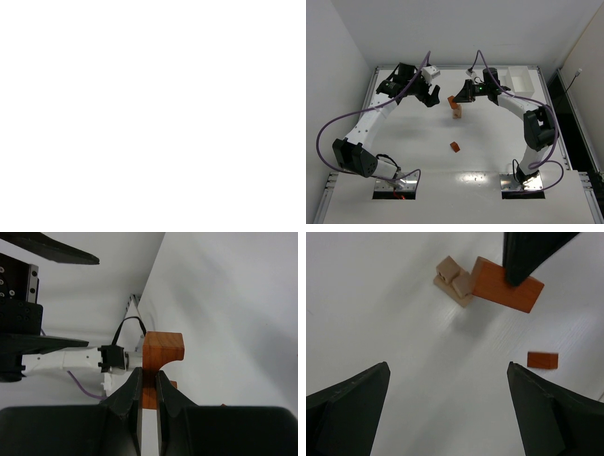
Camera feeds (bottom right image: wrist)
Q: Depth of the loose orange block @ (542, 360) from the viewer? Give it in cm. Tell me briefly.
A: The camera is 38.7 cm from the loose orange block @ (542, 360).
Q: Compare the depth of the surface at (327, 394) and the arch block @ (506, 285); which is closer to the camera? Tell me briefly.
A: The surface at (327, 394) is closest.
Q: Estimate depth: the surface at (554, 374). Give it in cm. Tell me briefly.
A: Around 40.8 cm.
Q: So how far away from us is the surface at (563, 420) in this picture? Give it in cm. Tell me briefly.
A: The depth is 7.2 cm.
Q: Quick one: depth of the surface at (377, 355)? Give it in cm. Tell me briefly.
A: About 39.4 cm.
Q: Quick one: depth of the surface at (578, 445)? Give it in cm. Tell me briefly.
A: Depth: 6.4 cm.
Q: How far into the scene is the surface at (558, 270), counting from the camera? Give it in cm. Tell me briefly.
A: I'd say 40.8 cm.
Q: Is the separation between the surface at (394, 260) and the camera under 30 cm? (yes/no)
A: no
